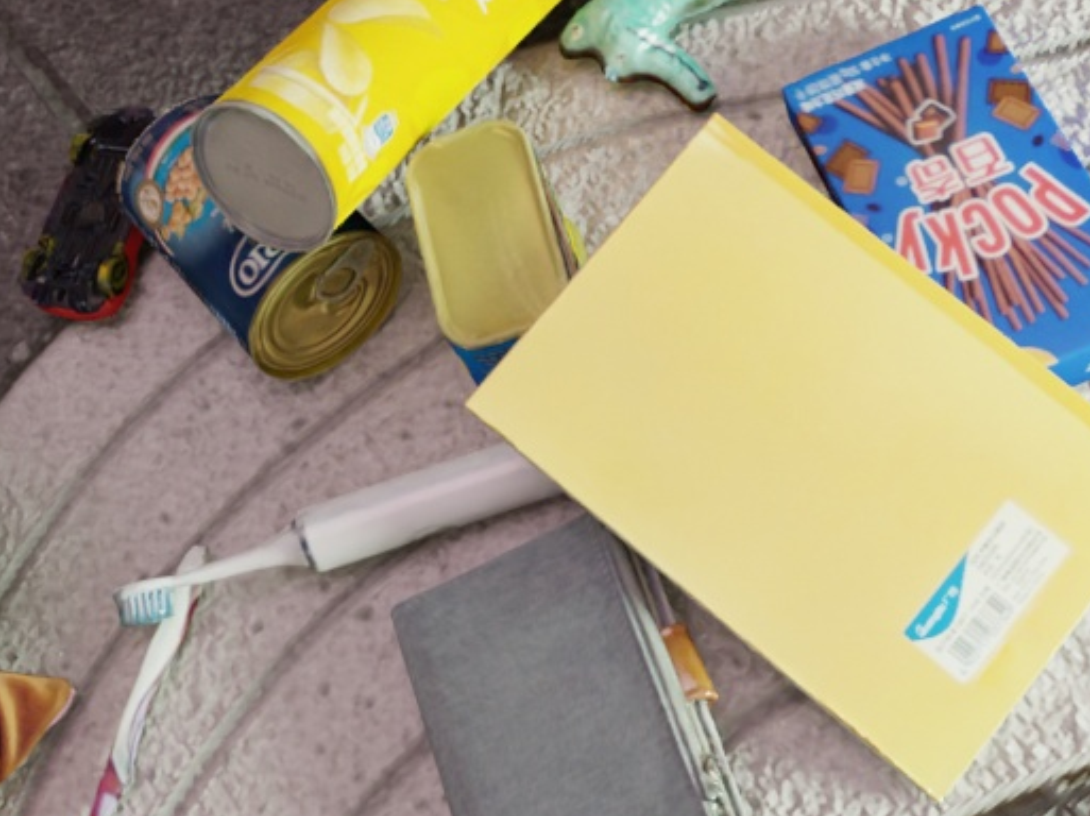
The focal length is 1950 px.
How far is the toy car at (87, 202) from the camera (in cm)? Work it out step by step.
Opposite edges: (148, 109), (58, 318)
True size across the view ≈ 10.4 cm
Size in pixels = √((148 - 58)² + (318 - 109)²) = 228 px
Depth = focal length · true size / size in pixels = 1950 · 10.4 / 228 = 88.9 cm
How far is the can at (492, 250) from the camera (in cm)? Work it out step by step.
Opposite edges: (437, 137), (526, 331)
True size across the view ≈ 8.4 cm
Size in pixels = √((526 - 437)² + (331 - 137)²) = 213 px
Depth = focal length · true size / size in pixels = 1950 · 8.4 / 213 = 76.9 cm
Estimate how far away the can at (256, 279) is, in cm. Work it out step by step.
Opposite edges: (147, 127), (363, 343)
True size across the view ≈ 13.0 cm
Size in pixels = √((363 - 147)² + (343 - 127)²) = 305 px
Depth = focal length · true size / size in pixels = 1950 · 13.0 / 305 = 83.1 cm
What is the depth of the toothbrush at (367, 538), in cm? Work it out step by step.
Opposite edges: (118, 606), (537, 467)
True size across the view ≈ 17.2 cm
Size in pixels = √((537 - 118)² + (606 - 467)²) = 441 px
Depth = focal length · true size / size in pixels = 1950 · 17.2 / 441 = 76.1 cm
